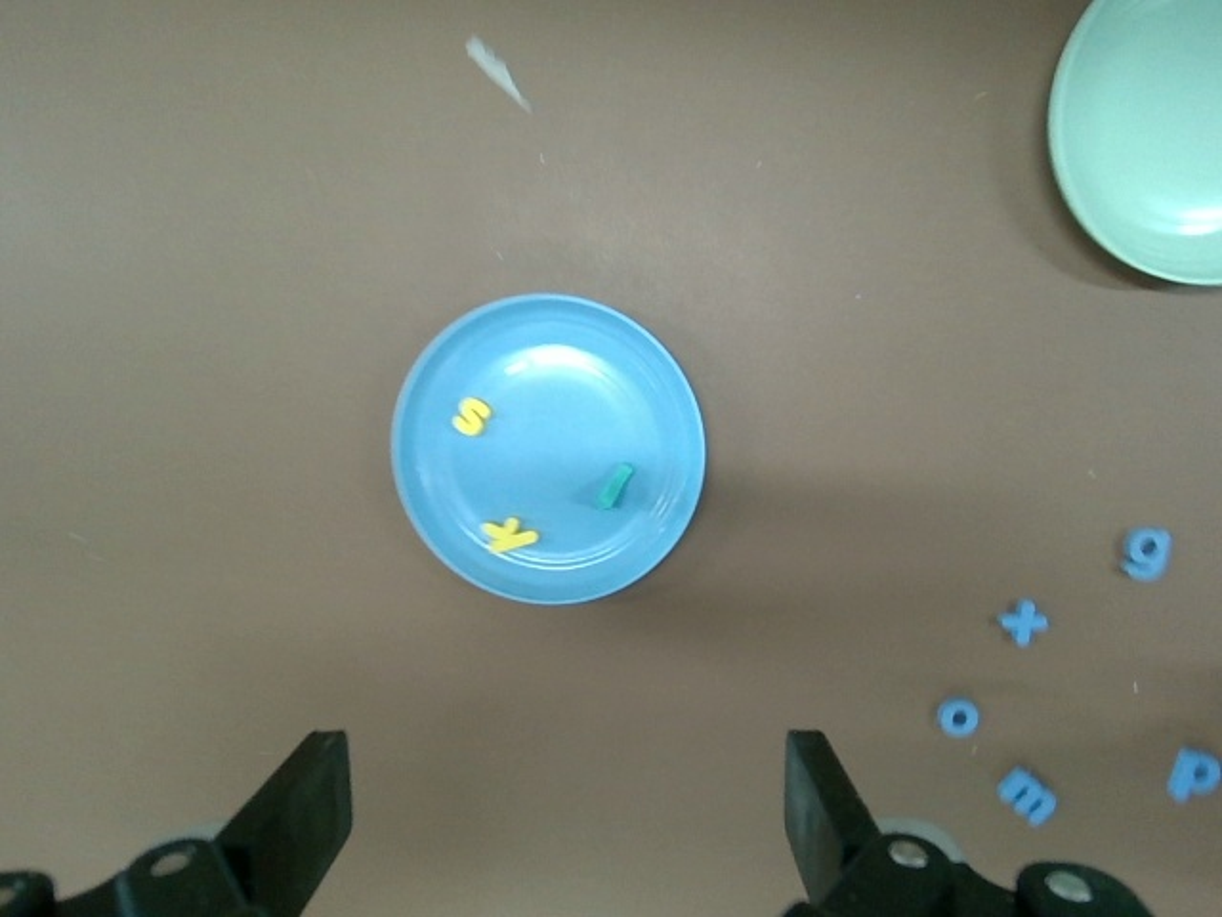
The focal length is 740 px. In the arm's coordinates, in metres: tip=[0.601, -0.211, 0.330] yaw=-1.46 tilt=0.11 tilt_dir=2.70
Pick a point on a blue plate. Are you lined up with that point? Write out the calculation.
Blue plate: pixel (548, 430)
Going straight down, the gripper lands at: (629, 472)
Offset right in the image ≈ -0.052 m
Offset up in the image ≈ 0.028 m
Image right, in the arm's axes = (cos(yaw), sin(yaw)) = (cos(-1.46), sin(-1.46)) = (0.111, -0.994)
Image up, in the arm's axes = (-sin(yaw), cos(yaw)) = (0.994, 0.111)
Move = offset right × image right + offset up × image up = -0.052 × (0.111, -0.994) + 0.028 × (0.994, 0.111) = (0.022, 0.055) m
New position = tip + move = (0.601, -0.211) + (0.022, 0.055) = (0.623, -0.156) m
Length of the move = √(0.022² + 0.055²) = 0.059 m
Lined up (within 0.02 m)? 0.059 ≥ 0.02, so no
